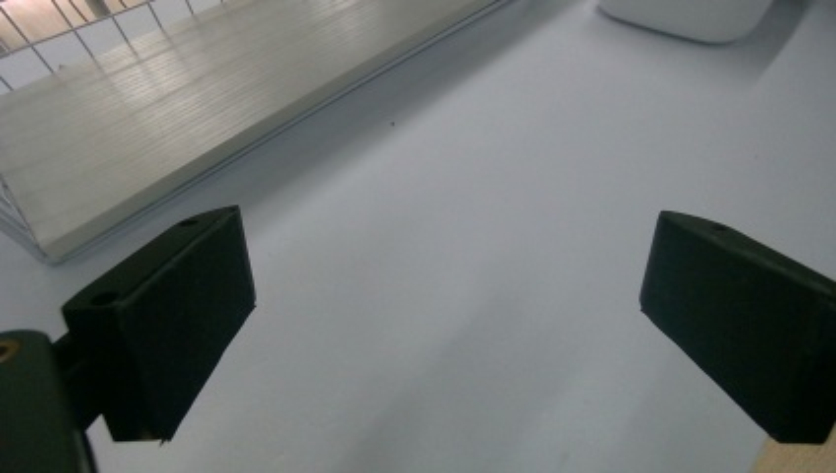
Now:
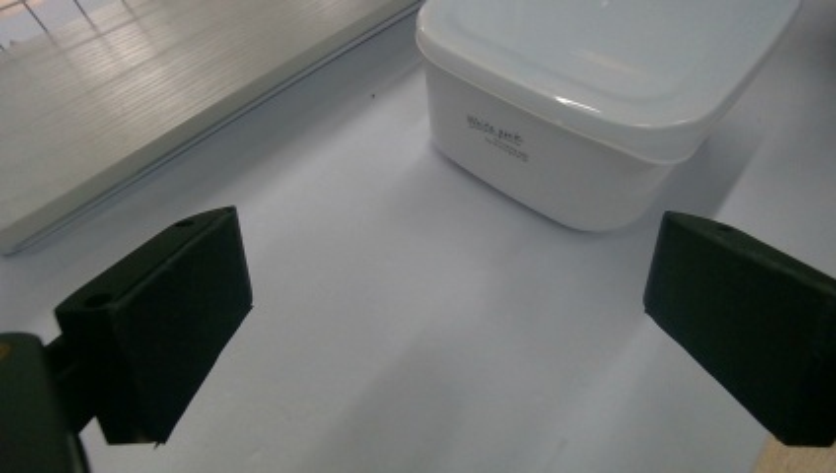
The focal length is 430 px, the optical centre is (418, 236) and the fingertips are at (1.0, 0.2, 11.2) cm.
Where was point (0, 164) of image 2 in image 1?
[51, 180]
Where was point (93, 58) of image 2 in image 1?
[134, 83]
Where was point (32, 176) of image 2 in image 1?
[79, 192]
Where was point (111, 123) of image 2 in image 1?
[151, 144]
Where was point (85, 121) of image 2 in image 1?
[127, 142]
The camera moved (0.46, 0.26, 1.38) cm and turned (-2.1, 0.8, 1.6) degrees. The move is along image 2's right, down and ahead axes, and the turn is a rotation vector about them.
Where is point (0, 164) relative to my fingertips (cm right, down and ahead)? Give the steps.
In image 1: (51, 180)
Lens distortion: small
With the camera's turn undone = (51, 180) rotated by (2.1, -0.8, -1.6) degrees = (37, 174)
Disparity in x = 37 − 0 = 37 px
Pixels from centre = 37 − 418 = -381 px
Depth = (focal length × move right − pixels from centre × move ahead) / disparity = (430 × 0.46 − (-381) × 1.38) / 37 = (197.8 − (-525.78)) / 37 = 723.58 / 37 = 19.6 cm
Right of the camera = (x − centre x) × depth / focal length = (0 − 418) × 19.6 / 430 = -19.1 cm
Down from the camera = (y − centre y) × depth / focal length = (164 − 236) × 19.6 / 430 = -3.3 cm
Offset = (right, down, depth) − fingertips = (-19.1, -3.3, 19.6) − (1.0, 0.2, 11.2) = (-20.1, -3.5, 8.4) cm
Between the fingers? no
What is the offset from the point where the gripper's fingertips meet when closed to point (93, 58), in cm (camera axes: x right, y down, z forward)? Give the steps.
In image 1: (134, 83)
Lens distortion: small
With the camera's turn undone = (134, 83) rotated by (2.1, -0.8, -1.6) degrees = (117, 72)
Disparity in x = 117 − 93 = 24 px
Pixels from centre = 117 − 418 = -301 px
Depth = (focal length × move right − pixels from centre × move ahead) / disparity = (430 × 0.46 − (-301) × 1.38) / 24 = (197.8 − (-415.38)) / 24 = 613.18 / 24 = 25.5 cm
Right of the camera ≈ -19.5 cm
Down from the camera ≈ -10.7 cm
Offset = (right, down, depth) − fingertips = (-19.5, -10.7, 25.5) − (1.0, 0.2, 11.2) = (-20.5, -10.9, 14.3) cm
Between the fingers? no
